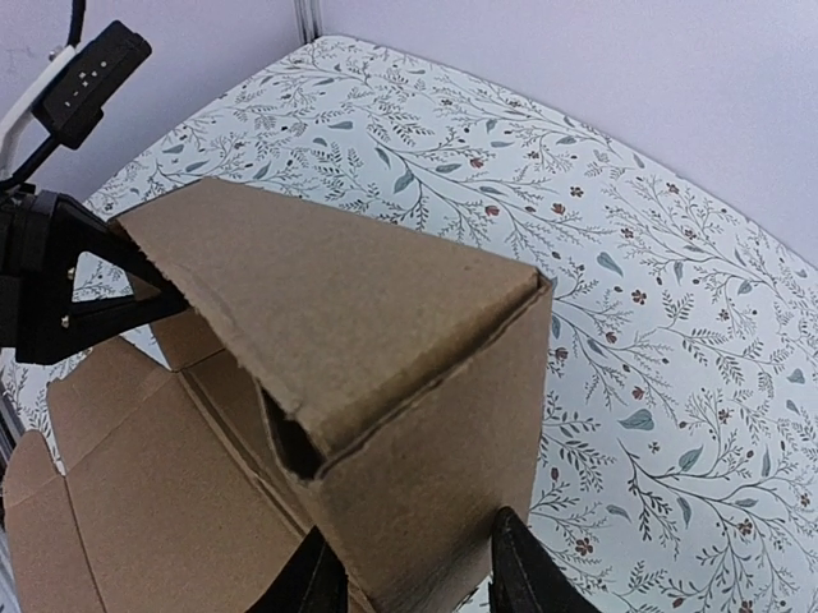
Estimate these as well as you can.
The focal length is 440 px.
| lateral and vertical fingertip move to the box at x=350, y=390 | 9mm to the left, 54mm up |
| fingers to the sheet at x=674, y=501 forward along the gripper's pointing direction | 128mm |
| the sheet left or right of hand | right |
